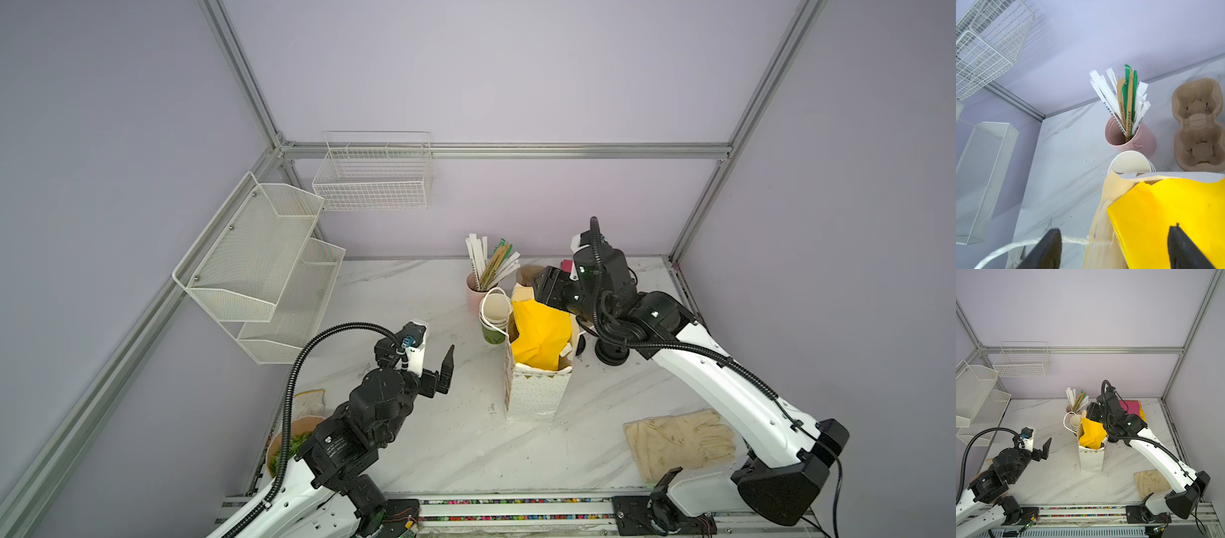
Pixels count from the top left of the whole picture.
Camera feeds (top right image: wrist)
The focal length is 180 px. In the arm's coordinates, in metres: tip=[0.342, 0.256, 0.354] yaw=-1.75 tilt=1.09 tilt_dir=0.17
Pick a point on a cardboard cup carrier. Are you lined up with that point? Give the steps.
Cardboard cup carrier: at (1200, 128)
Spot straight below the gripper: (1206, 240)
Error right in the picture ≈ 0.046 m (as if seen from straight overhead; perspective puts the point's pixel left of the landing spot)
Error up in the picture ≈ 0.195 m
Picture right, in the arm's axes = (cos(yaw), sin(yaw)) = (cos(-1.75), sin(-1.75)) = (-0.178, -0.984)
Picture up, in the arm's axes = (-sin(yaw), cos(yaw)) = (0.984, -0.178)
Move = error right × picture right + error up × picture up = 0.046 × (-0.178, -0.984) + 0.195 × (0.984, -0.178) = (0.184, -0.080) m
Target = tip + move = (0.342, 0.256) + (0.184, -0.080) = (0.526, 0.176) m
Distance to move = √(0.184² + (-0.080)²) = 0.201 m
Lined up (within 0.02 m)? 0.201 ≥ 0.02, so no
